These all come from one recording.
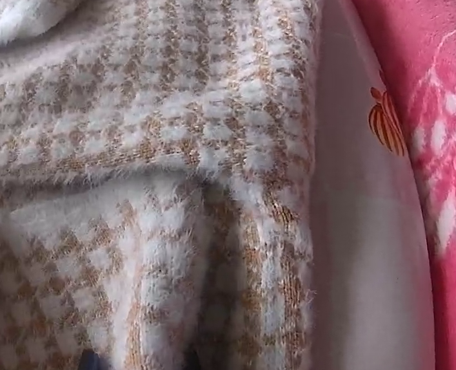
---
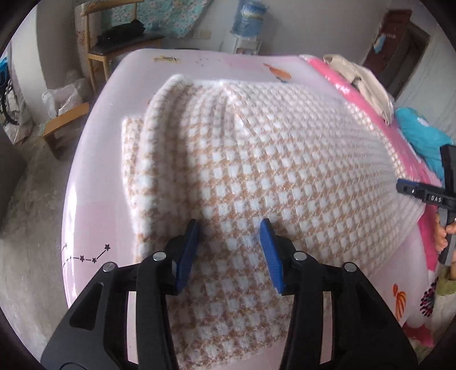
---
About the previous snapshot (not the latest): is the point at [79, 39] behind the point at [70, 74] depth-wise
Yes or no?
Yes

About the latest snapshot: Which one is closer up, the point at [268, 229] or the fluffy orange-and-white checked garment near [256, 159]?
point at [268, 229]

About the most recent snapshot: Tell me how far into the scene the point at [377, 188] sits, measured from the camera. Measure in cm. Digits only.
15.4

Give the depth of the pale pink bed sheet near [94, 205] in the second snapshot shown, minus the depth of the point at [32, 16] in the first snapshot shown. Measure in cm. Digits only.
-2.9

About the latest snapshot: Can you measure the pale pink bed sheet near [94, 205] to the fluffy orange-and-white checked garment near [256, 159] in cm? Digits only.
16.2

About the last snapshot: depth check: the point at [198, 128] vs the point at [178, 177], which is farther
point at [198, 128]

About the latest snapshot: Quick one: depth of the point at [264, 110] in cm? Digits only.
17.7

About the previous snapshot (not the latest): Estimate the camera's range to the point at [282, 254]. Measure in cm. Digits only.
11.6

